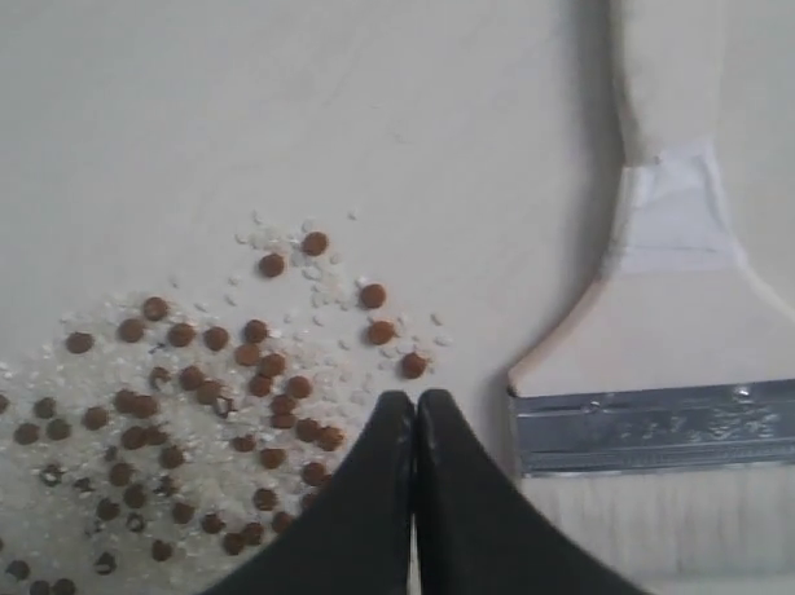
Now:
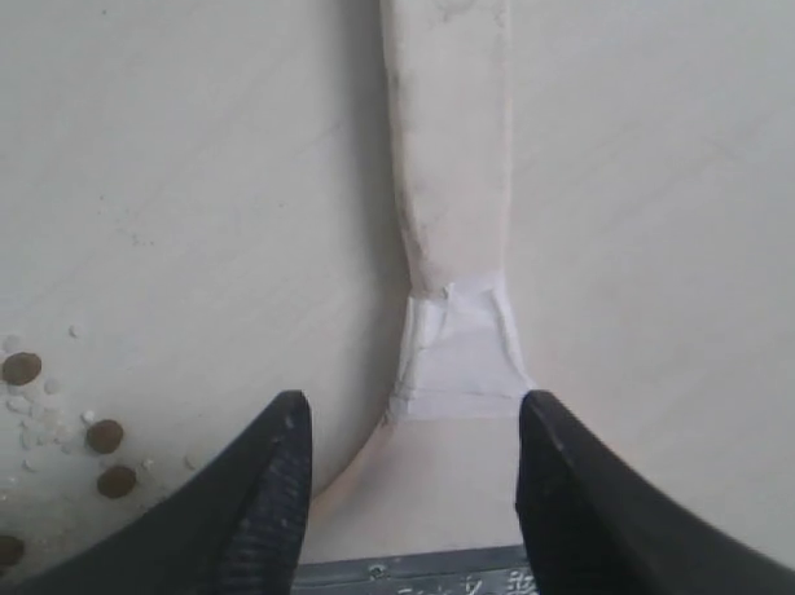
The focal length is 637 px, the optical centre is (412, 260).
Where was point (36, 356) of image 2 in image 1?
[325, 235]
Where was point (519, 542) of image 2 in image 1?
[724, 382]
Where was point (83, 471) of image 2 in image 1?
[355, 324]
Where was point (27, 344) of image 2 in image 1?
[318, 225]
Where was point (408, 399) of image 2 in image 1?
[622, 255]
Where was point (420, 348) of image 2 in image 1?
[634, 209]
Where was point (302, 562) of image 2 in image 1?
[527, 396]
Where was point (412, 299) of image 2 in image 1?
[626, 168]
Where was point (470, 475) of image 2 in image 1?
[677, 323]
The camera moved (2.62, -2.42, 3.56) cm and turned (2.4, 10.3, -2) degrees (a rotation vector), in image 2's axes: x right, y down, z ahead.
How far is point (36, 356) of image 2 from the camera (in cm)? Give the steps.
Same point in image 1: (325, 235)
Lens distortion: small
Without the rotation = (325, 235) rotated by (-2.4, -10.3, 2) degrees = (205, 256)
Shift in x = 205 - 36 = 169 px
Pixels from centre = 205 - 412 = -207 px
Depth = (focal length · move right - pixels from centre · move ahead) / shift = (637 · 2.62 - (-207) · 3.56) / 169 = (1668.94 - (-736.92)) / 169 = 2405.86 / 169 = 14.2 cm
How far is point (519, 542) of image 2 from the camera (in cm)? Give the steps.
Same point in image 1: (724, 382)
Lens distortion: small
Without the rotation = (724, 382) rotated by (-2.4, -10.3, 2) degrees = (590, 409)
Shift in y = 409 - 542 = -133 px
Pixels from centre = 409 - 260 = 149 px
Depth = (focal length · move down - pixels from centre · move ahead) / shift = (637 · (-2.42) - 149 · 3.56) / (-133) = (-1541.54 - 530.44) / (-133) = -2071.98 / (-133) = 15.6 cm
